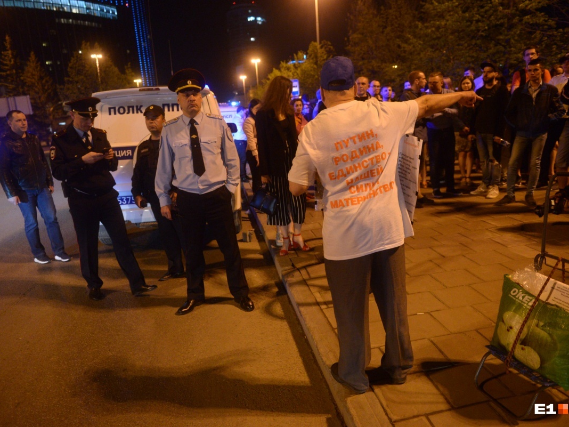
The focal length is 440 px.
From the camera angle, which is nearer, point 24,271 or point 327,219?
point 327,219

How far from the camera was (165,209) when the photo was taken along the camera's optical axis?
15.0 feet

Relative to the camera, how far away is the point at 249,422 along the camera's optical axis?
2966 millimetres

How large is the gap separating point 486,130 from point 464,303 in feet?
15.3

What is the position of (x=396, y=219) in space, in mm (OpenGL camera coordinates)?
(684, -39, -2677)

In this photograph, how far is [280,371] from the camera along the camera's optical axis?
3.53 meters

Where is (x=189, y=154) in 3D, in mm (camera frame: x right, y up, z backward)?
(-946, 586, -4351)

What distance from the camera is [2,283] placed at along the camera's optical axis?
19.7 feet

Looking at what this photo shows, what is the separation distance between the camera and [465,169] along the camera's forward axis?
30.6 feet

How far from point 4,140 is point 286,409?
577 cm

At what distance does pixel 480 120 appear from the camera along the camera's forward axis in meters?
7.67

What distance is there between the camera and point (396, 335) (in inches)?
112

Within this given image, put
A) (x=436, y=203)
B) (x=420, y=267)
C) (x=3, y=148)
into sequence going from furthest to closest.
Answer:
1. (x=436, y=203)
2. (x=3, y=148)
3. (x=420, y=267)

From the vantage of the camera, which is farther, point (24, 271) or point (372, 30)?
point (372, 30)

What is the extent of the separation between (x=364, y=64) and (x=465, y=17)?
16671 mm

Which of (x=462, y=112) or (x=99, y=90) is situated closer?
(x=462, y=112)

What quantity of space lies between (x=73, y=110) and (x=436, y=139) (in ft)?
19.6

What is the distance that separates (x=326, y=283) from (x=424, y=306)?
3.65 ft

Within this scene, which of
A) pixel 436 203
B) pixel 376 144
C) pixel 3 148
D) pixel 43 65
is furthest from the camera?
pixel 43 65

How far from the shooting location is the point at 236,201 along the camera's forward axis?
6.73m

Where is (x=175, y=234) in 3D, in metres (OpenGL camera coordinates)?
(-1.44, -0.28, -5.76)

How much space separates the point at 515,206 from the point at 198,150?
540 centimetres

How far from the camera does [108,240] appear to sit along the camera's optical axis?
6.95 meters
